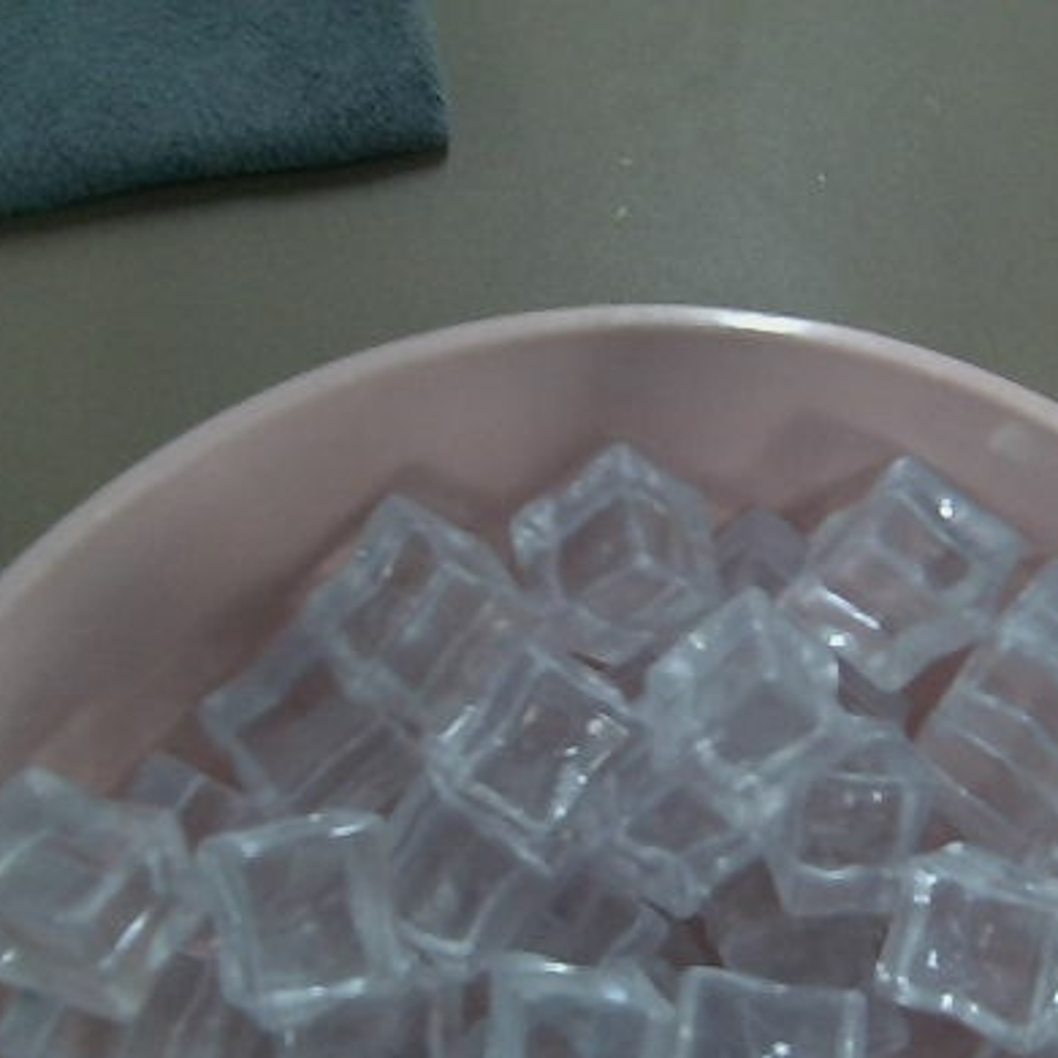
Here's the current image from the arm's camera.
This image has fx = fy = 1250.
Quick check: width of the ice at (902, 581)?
2.6 centimetres.
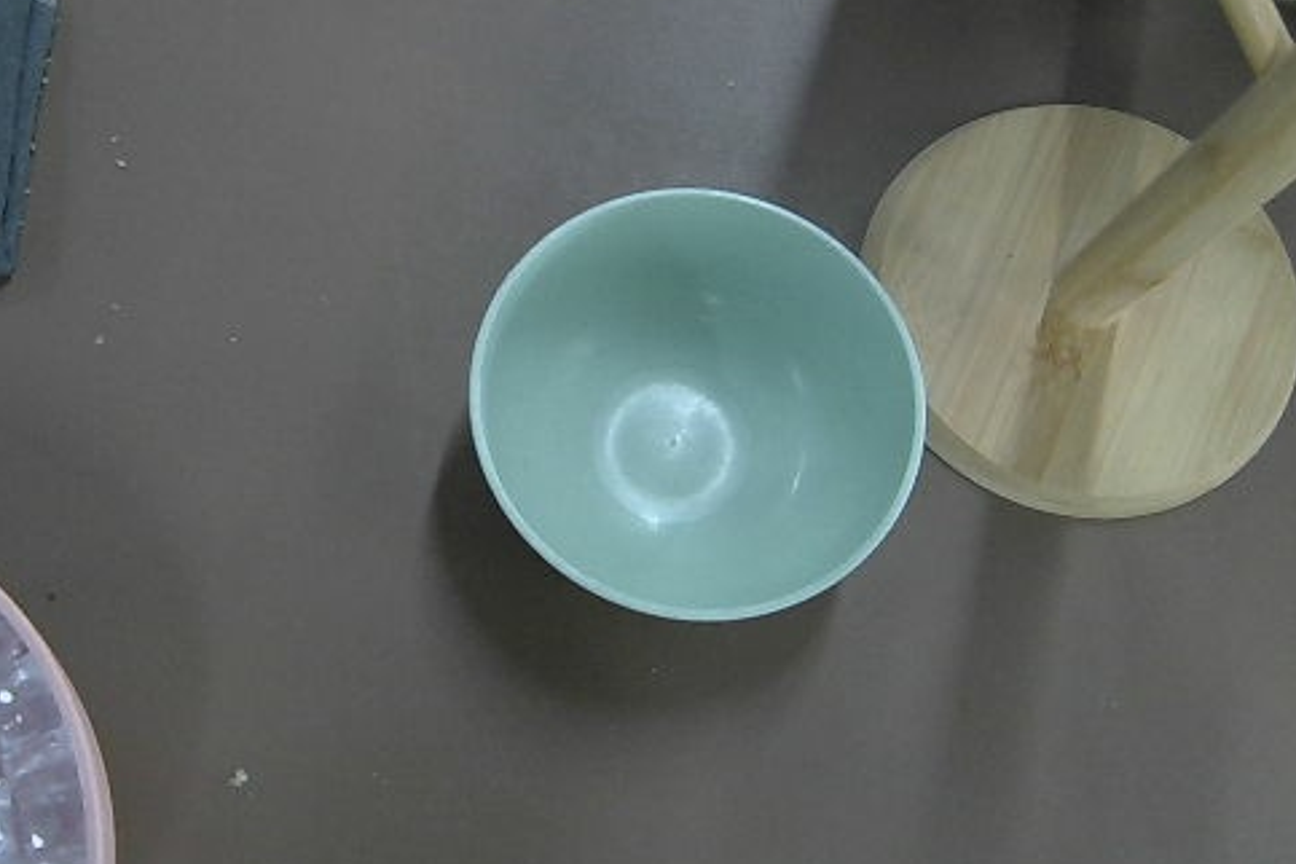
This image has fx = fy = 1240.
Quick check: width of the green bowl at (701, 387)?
13.4 centimetres.
